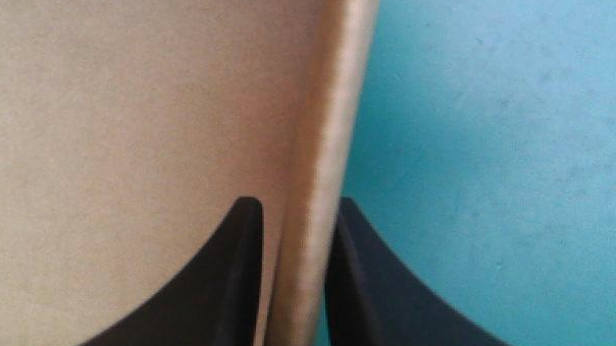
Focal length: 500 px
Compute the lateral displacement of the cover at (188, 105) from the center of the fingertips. 32 mm left
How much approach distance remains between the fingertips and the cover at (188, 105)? 41 mm
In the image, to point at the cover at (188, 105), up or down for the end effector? up
